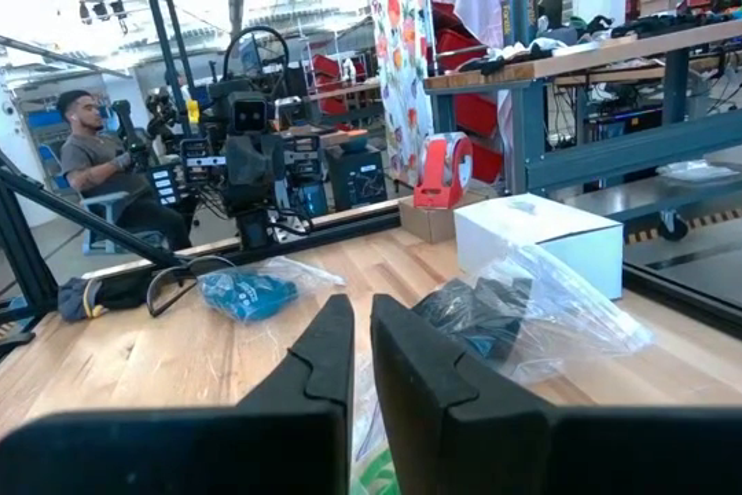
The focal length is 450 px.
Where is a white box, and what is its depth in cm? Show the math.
Position in the image: (522, 220)
Opposite edges: (455, 226), (622, 255)
Size in pixels = √((622 - 455)² + (255 - 226)²) = 169 px
Real size ≈ 17.6 cm
Distance from the camera = focal length × real size / size in pixels = 450 × 17.6 / 169 = 46.9 cm
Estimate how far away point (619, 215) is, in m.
1.568
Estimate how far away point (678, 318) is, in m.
0.395
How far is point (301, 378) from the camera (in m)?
0.066
